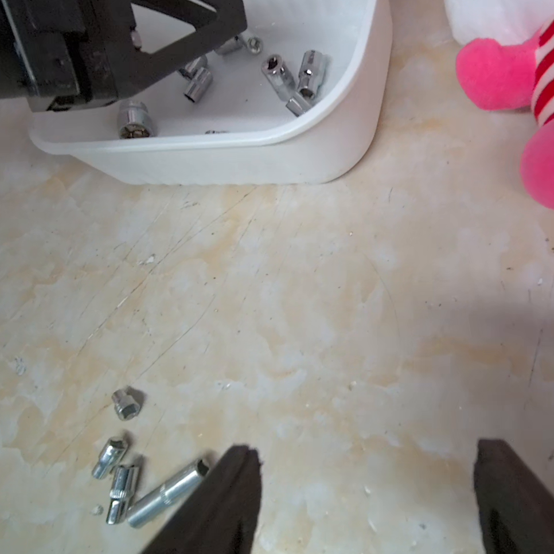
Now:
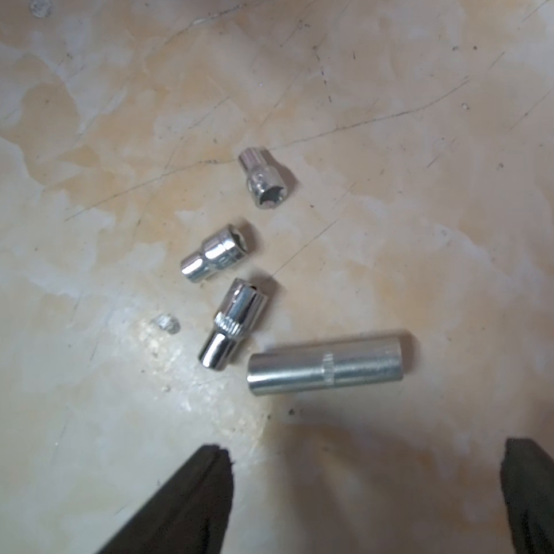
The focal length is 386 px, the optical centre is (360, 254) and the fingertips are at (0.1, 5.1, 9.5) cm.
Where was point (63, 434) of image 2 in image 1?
out of view
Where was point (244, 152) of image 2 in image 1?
[114, 394]
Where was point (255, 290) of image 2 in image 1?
[130, 467]
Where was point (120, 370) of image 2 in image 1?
[77, 551]
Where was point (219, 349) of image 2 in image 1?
[117, 510]
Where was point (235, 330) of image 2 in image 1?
[122, 495]
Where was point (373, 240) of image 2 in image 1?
[186, 406]
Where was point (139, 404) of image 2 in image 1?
out of view
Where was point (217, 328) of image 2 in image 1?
[112, 499]
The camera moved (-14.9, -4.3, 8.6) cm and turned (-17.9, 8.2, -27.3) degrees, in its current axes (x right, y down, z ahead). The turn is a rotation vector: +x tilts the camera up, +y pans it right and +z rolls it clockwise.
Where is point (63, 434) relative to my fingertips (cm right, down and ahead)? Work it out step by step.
Same point in image 1: out of view, so can't triangulate
Estimated depth ≈ 12.3 cm
Right of the camera ≈ -9.5 cm
Down from the camera ≈ 5.4 cm
Offset = (right, down, depth) - fingertips = (-9.5, 5.4, 12.3) - (0.1, 5.1, 9.5) = (-9.6, 0.3, 2.8) cm
Would closing now pinch that exact spot? no
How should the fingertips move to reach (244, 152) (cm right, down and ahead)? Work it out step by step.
Same point in image 1: (114, 394)
Lens distortion: small
Corrected for the turn = (114, 394) rotated by (17.9, -8.2, 27.3) degrees = (21, 128)
Disparity in x = 21 - 244 = -223 px
Pixels from centre = 21 - 360 = -339 px
Depth = (focal length × move right - pixels from centre × move ahead) / disparity = (386 × (-14.9) - (-339) × 8.6) / (-223) = (-5751.4 - (-2915.4)) / (-223) = -2836 / (-223) = 12.7 cm
Right of the camera ≈ -3.8 cm
Down from the camera ≈ -3.1 cm
Offset = (right, down, depth) - fingertips = (-3.8, -3.1, 12.7) - (0.1, 5.1, 9.5) = (-3.9, -8.2, 3.2) cm
Would closing now pinch that exact spot? no
